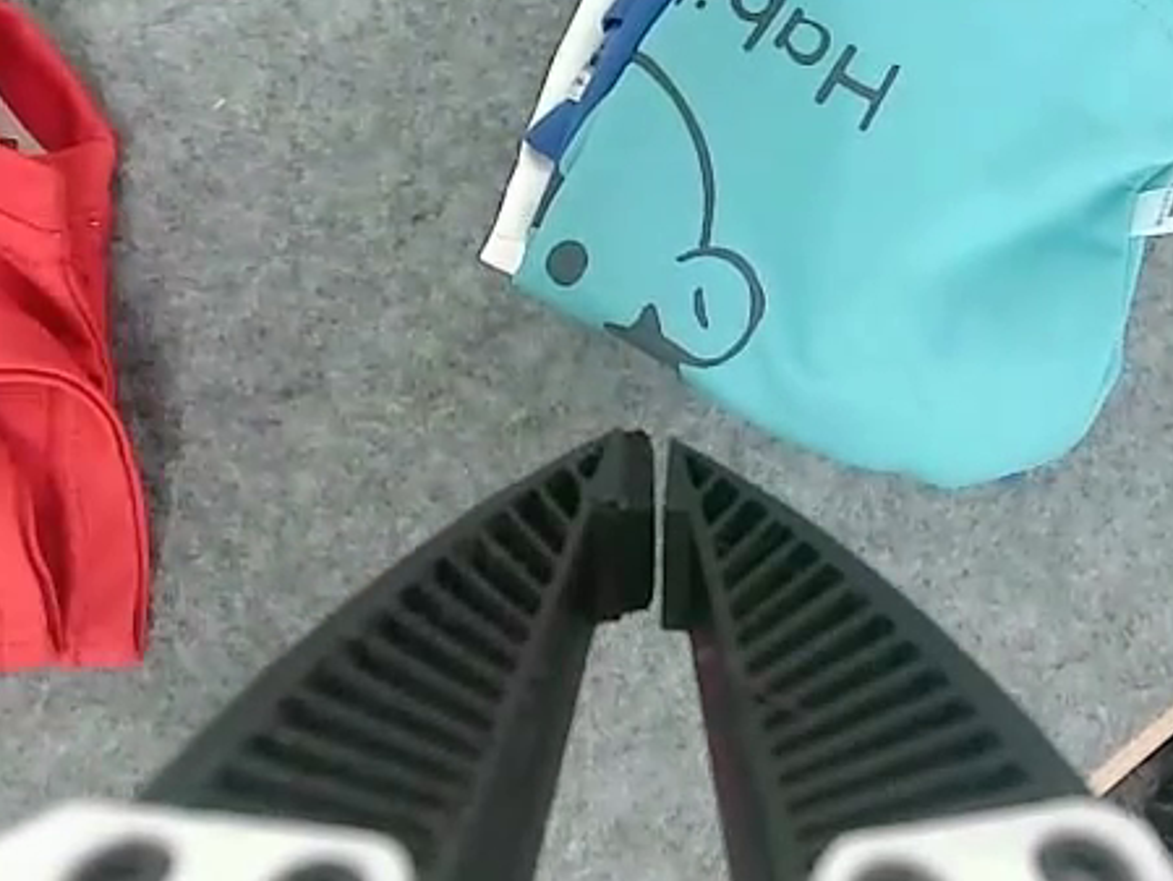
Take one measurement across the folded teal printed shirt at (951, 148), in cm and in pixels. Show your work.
True span ≈ 12.9 cm
Opposite edges: (654, 27), (1129, 221)
Span in pixels = √((1129 − 654)² + (221 − 27)²) = 513 px
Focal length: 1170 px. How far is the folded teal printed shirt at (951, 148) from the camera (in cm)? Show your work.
Distance = focal length × true span ÷ span in pixels = 1170 × 12.9 ÷ 513 = 29.4 cm
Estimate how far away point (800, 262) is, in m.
0.281
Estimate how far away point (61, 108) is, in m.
0.286
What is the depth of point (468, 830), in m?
0.079
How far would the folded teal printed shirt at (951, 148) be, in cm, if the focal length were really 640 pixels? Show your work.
Distance = focal length × true span ÷ span in pixels = 640 × 12.9 ÷ 513 = 16.1 cm
